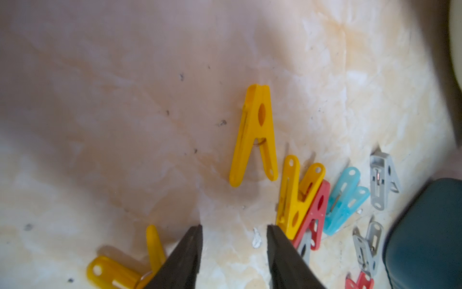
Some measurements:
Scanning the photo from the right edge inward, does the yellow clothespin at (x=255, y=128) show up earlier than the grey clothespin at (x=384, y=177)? No.
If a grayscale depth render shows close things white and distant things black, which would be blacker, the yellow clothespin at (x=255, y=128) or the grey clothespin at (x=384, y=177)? The grey clothespin.
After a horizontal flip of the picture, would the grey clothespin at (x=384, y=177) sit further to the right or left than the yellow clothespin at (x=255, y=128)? Left.
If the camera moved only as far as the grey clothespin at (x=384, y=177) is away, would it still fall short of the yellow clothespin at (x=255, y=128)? No.
